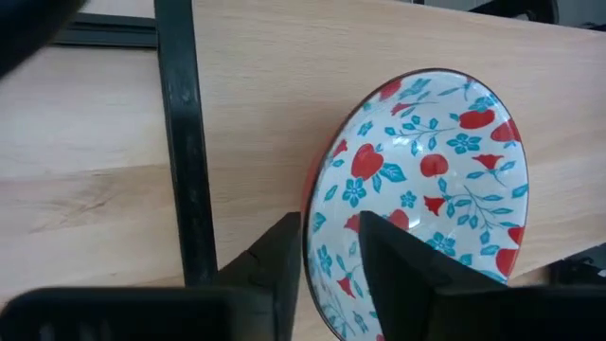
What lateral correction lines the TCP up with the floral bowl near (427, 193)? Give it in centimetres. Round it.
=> right: 5
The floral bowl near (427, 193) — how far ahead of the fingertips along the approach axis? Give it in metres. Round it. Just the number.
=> 0.05
